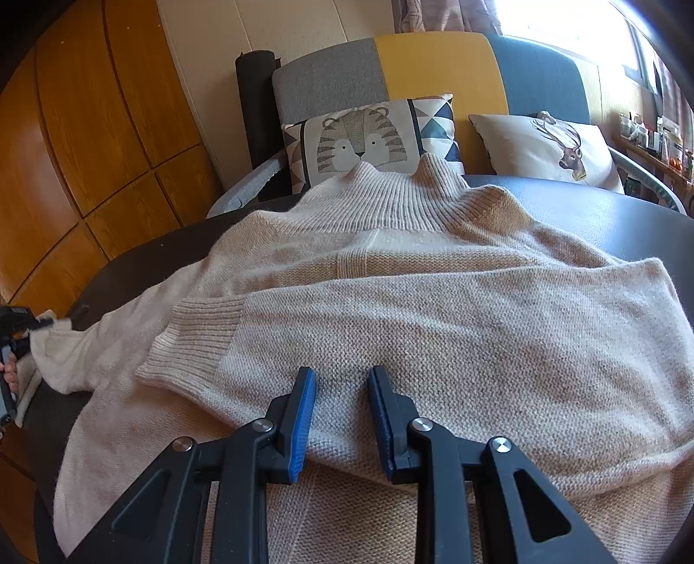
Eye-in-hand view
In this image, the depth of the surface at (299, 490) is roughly 0.095 metres.
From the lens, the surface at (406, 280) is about 0.156 metres away.
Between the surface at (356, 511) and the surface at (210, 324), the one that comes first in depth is the surface at (356, 511).
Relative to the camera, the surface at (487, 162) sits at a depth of 0.611 metres.
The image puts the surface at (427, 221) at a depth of 0.215 metres.
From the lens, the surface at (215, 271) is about 0.244 metres away.
